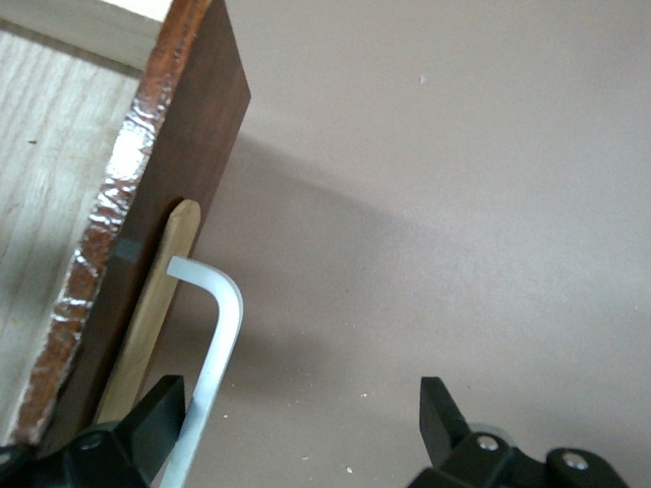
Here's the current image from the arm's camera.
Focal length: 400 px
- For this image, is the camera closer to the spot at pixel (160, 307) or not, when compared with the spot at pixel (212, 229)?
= Yes
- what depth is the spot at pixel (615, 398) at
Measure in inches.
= 11.2
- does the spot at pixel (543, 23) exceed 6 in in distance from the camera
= Yes
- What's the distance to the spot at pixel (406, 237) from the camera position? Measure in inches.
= 11.4
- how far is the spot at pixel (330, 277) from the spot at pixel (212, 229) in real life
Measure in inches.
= 3.7
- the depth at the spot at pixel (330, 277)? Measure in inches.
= 11.3
